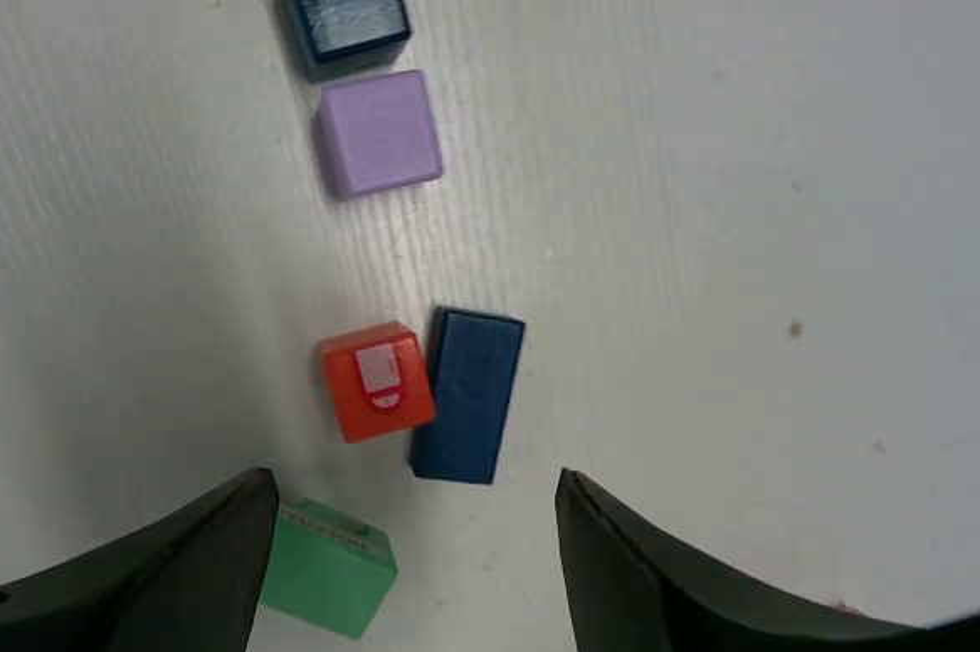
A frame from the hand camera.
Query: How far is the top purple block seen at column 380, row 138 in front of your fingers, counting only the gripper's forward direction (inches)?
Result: 3.7
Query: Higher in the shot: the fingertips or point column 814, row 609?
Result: the fingertips
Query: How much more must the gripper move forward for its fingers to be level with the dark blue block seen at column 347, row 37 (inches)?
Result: 4.3
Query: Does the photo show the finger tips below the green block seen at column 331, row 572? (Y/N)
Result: N
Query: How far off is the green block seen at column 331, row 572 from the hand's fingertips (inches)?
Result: 3.2
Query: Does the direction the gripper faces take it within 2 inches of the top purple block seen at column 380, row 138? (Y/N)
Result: Y
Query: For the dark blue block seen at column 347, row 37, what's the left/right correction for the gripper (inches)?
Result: left: 0.8
